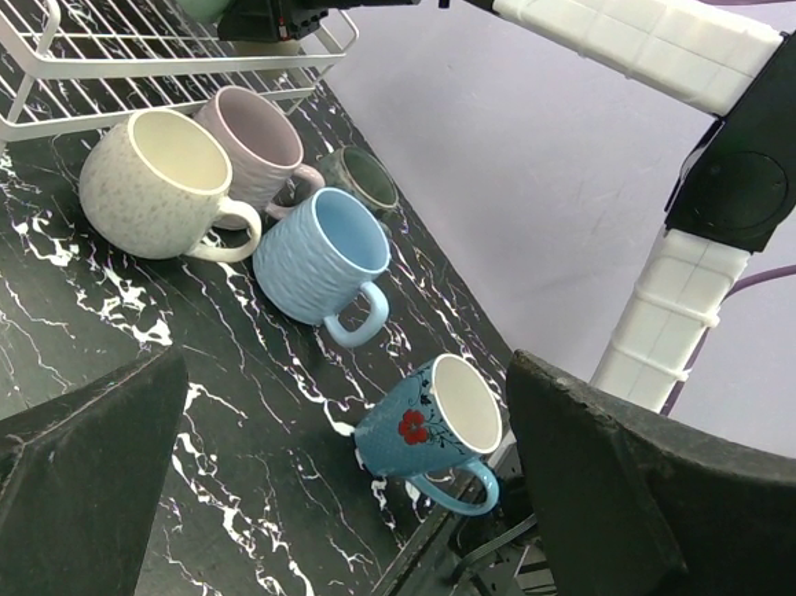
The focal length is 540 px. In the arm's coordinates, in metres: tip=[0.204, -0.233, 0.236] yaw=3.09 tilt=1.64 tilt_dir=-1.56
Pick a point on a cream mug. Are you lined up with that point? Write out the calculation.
Cream mug: at (157, 177)
Where the gripper would land if it went straight down: (49, 563)
Gap right in the image ≈ -0.044 m, after correcting for the viewing angle (in raw pixels, the point is right of the landing spot)
Gap up in the image ≈ 0.201 m
Image right, in the arm's axes = (cos(yaw), sin(yaw)) = (cos(3.09), sin(3.09)) = (-0.999, 0.052)
Image up, in the arm's axes = (-sin(yaw), cos(yaw)) = (-0.052, -0.999)
Move = gap right × image right + gap up × image up = -0.044 × (-0.999, 0.052) + 0.201 × (-0.052, -0.999) = (0.034, -0.203) m
New position = tip + move = (0.204, -0.233) + (0.034, -0.203) = (0.238, -0.436) m
Distance to move = √(0.034² + (-0.203)²) = 0.206 m
Lined up (within 0.02 m)? 0.206 ≥ 0.02, so no
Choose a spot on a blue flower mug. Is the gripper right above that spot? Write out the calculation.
Blue flower mug: at (437, 422)
Where the gripper would land if it went straight down: (49, 563)
Gap right in the image ≈ 0.194 m
Gap up in the image ≈ 0.117 m
Image right, in the arm's axes = (cos(yaw), sin(yaw)) = (cos(3.09), sin(3.09)) = (-0.999, 0.052)
Image up, in the arm's axes = (-sin(yaw), cos(yaw)) = (-0.052, -0.999)
Move = gap right × image right + gap up × image up = 0.194 × (-0.999, 0.052) + 0.117 × (-0.052, -0.999) = (-0.200, -0.107) m
New position = tip + move = (0.204, -0.233) + (-0.200, -0.107) = (0.004, -0.340) m
Distance to move = √((-0.200)² + (-0.107)²) = 0.227 m
Lined up (within 0.02 m)? 0.227 ≥ 0.02, so no
